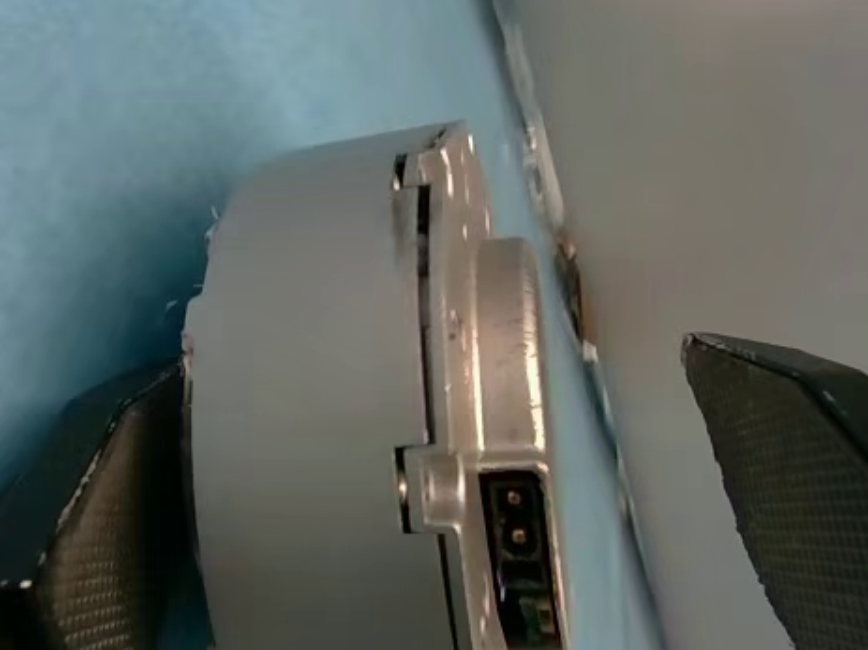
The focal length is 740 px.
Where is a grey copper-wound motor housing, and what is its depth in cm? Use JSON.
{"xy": [370, 433], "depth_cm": 7.6}
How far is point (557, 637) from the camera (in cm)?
8.8
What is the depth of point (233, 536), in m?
0.077
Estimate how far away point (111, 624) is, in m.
0.068
